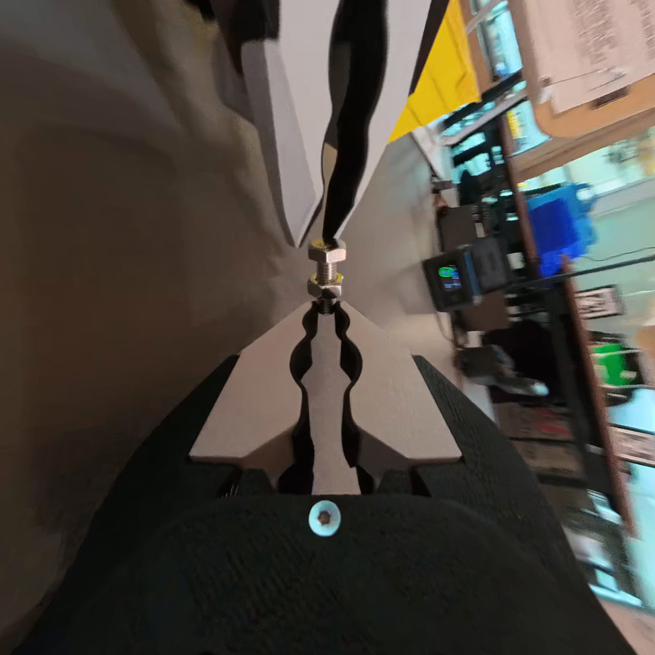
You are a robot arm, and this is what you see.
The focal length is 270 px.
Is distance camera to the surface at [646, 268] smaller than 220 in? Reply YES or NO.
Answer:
YES
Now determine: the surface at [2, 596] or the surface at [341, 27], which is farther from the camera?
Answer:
the surface at [341, 27]
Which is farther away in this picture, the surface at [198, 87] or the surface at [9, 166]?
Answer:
the surface at [198, 87]
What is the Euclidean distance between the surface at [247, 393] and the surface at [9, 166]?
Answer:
4.1 in
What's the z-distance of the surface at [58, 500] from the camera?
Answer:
3.2 in
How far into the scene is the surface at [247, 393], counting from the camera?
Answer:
3.2 in
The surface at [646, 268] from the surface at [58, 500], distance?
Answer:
165.5 in
